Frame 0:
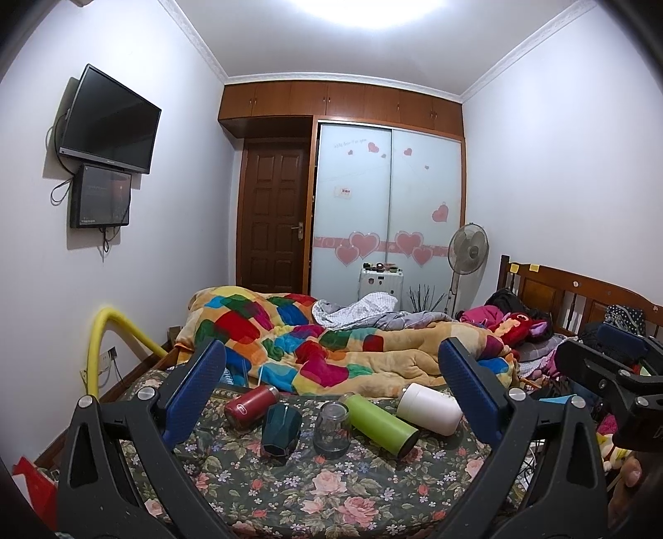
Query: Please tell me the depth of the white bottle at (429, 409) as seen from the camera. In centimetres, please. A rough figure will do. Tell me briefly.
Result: Roughly 41 centimeters from the viewpoint.
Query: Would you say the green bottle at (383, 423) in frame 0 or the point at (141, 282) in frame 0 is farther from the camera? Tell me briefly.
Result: It would be the point at (141, 282) in frame 0.
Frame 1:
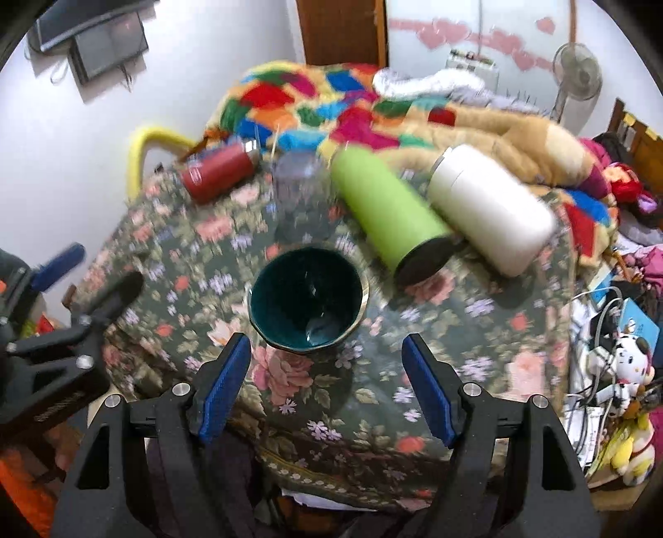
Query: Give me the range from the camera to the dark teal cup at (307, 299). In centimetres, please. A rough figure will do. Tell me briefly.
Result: Estimated at 20 centimeters.
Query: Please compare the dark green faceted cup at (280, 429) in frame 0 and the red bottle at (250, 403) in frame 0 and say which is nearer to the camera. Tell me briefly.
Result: The nearer one is the dark green faceted cup.
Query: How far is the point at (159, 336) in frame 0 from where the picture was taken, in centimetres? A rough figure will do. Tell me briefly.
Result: Maybe 149 centimeters.
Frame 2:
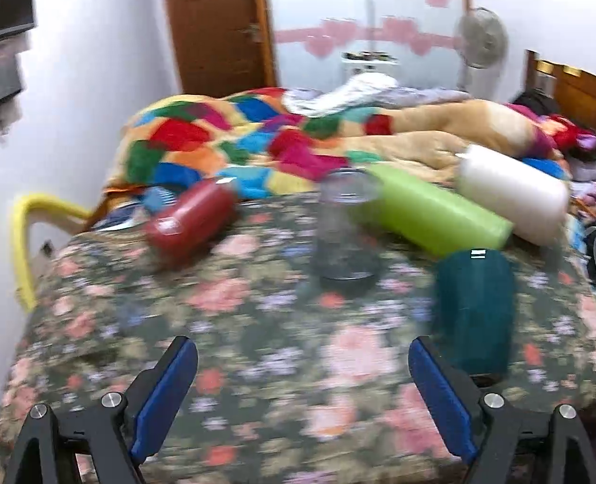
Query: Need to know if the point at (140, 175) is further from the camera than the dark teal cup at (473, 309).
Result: yes
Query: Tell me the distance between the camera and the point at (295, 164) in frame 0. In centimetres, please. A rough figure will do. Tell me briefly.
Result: Approximately 280 centimeters.
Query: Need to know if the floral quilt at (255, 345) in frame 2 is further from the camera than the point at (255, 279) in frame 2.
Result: no
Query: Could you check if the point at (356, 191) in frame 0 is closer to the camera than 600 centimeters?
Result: yes
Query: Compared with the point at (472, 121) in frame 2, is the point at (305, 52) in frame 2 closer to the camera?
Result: no
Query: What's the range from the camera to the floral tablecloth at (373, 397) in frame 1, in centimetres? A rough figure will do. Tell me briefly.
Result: Estimated at 19 centimeters.
